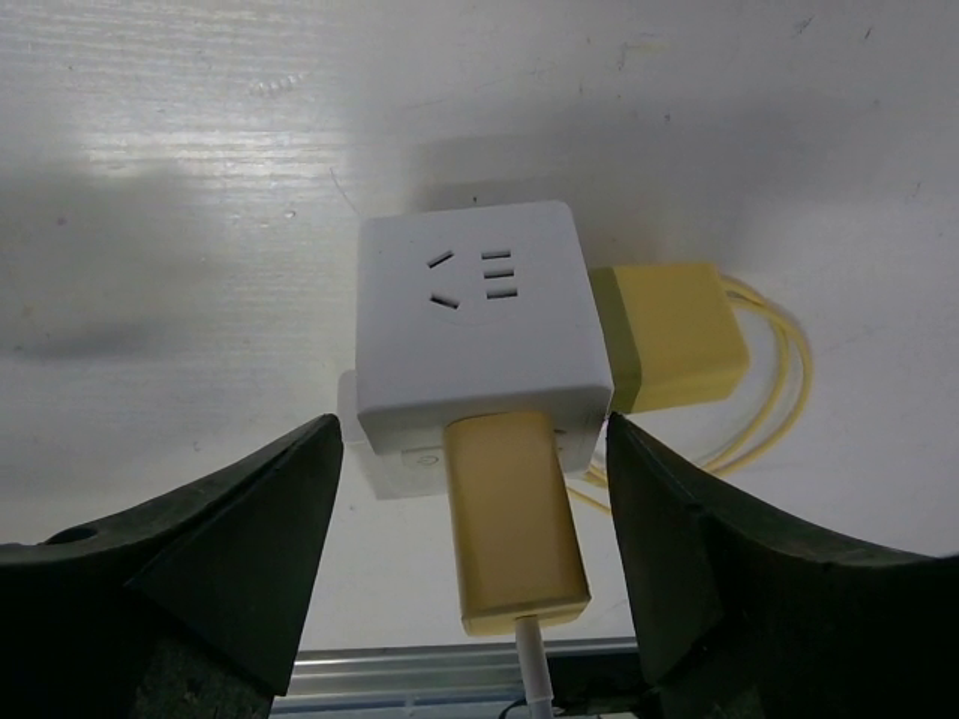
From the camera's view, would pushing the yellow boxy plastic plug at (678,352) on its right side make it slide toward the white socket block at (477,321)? Yes.
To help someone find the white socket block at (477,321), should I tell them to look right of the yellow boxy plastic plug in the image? No.
